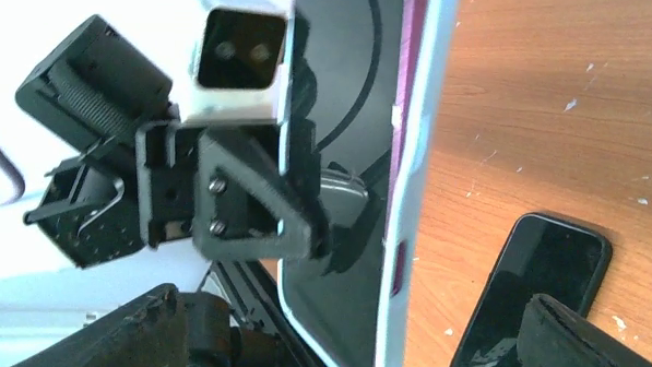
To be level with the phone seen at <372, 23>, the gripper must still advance 6.5 centimetres.
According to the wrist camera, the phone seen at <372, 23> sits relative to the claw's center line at 5.0 centimetres up.
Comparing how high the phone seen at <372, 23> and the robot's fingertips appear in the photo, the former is higher.
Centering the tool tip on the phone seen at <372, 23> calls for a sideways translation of 0.5 centimetres right.
